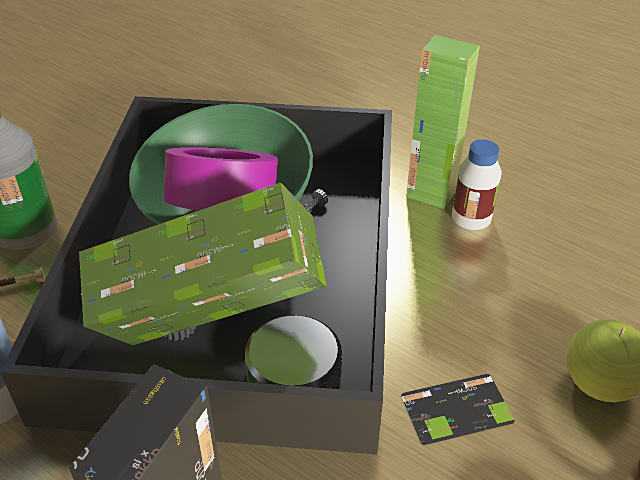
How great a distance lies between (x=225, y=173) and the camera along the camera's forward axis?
69.6cm

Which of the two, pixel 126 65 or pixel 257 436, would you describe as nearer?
pixel 257 436

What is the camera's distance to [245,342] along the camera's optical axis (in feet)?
2.327

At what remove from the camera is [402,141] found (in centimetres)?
95.0

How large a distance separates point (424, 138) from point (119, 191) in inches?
13.20

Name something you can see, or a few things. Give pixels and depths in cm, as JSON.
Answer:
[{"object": "bottle", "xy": [477, 186], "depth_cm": 79.0}, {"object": "box", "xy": [201, 267], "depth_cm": 61.9}]

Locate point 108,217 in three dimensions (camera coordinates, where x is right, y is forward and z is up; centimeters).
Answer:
(-22.2, 79.7, 2.4)

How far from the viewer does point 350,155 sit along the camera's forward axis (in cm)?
90.6

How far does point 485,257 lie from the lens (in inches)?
31.45

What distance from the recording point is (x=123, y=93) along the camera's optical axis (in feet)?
3.371

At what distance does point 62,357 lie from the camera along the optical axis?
2.280ft

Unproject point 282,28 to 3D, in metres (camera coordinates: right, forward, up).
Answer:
(-0.058, 1.165, 0.325)

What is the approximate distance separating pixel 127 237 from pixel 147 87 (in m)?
0.442

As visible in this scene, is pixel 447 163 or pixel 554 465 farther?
pixel 447 163

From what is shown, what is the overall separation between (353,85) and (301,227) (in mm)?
460

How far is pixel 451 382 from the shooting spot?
680 mm

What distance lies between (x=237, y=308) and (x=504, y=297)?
0.272 meters

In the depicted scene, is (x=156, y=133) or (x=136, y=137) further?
(x=136, y=137)
